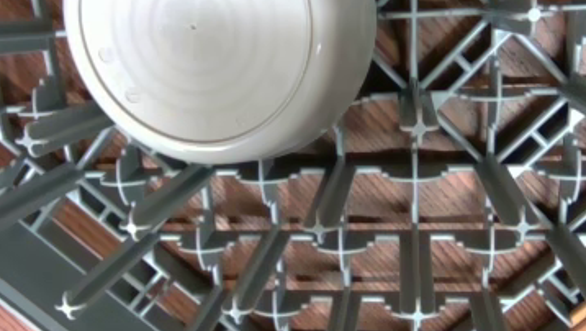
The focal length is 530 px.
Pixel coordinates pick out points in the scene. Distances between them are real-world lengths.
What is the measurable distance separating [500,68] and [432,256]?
10.4 centimetres

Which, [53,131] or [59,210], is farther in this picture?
[59,210]

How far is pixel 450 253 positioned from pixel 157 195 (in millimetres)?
153

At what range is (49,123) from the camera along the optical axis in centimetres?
22.6

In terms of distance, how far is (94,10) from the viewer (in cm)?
19.1

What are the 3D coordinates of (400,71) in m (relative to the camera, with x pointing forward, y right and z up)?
(0.255, 0.052, 0.045)

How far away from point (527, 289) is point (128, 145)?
8.73 inches

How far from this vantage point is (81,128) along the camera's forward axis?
0.24 meters

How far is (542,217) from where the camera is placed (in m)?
0.26

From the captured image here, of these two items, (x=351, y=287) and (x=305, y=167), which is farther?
(x=351, y=287)

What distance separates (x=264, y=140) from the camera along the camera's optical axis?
195 millimetres

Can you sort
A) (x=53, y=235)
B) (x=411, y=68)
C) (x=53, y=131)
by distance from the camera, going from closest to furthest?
1. (x=53, y=131)
2. (x=411, y=68)
3. (x=53, y=235)

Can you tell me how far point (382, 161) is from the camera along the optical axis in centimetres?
27.3

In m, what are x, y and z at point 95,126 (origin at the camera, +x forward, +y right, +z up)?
(0.249, -0.088, 0.017)

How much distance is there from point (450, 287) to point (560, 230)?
0.218 ft

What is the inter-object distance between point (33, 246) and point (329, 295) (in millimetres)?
170

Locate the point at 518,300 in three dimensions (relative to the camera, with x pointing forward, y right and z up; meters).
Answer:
(0.268, 0.119, -0.071)

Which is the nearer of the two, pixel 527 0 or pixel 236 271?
pixel 527 0

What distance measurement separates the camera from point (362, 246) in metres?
0.27

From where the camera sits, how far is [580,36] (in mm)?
223

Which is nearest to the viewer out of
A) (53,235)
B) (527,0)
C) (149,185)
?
(527,0)

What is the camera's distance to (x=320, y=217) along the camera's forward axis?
0.24 m

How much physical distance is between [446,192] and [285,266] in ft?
0.33
